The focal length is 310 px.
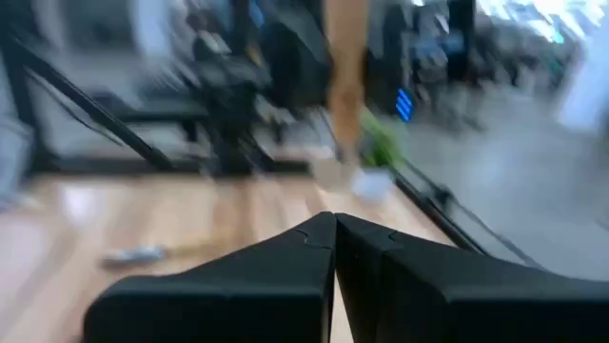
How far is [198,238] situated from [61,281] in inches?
6.51

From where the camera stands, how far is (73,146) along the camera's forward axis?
69.6 centimetres

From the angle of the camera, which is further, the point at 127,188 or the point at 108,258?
the point at 127,188

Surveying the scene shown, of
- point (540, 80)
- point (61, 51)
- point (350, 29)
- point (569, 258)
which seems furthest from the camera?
point (540, 80)

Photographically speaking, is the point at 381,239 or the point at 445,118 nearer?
the point at 381,239

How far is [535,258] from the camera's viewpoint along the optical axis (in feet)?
6.17

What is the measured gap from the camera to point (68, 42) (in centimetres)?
367.8

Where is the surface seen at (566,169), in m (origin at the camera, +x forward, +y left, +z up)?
(3.343, -2.854, 0.033)

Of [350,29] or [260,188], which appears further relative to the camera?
[260,188]

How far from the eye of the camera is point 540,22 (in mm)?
4178

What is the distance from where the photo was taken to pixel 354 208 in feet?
1.94

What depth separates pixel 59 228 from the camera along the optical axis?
1.495 ft

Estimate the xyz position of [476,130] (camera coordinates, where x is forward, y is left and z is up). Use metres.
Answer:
(4.355, -2.426, 0.594)

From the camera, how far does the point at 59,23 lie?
11.789 ft

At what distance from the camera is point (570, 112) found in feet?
14.55

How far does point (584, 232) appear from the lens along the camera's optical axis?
87.07 inches

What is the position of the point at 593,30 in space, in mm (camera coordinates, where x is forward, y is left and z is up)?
(4080, -3816, 1876)

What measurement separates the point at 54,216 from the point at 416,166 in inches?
118.19

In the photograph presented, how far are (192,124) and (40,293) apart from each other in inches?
25.32

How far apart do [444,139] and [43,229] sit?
4145 mm

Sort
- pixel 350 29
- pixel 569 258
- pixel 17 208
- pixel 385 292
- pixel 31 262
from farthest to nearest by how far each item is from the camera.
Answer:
1. pixel 569 258
2. pixel 17 208
3. pixel 31 262
4. pixel 350 29
5. pixel 385 292

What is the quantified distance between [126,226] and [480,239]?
2.11 meters

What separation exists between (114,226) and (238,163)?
0.27 meters
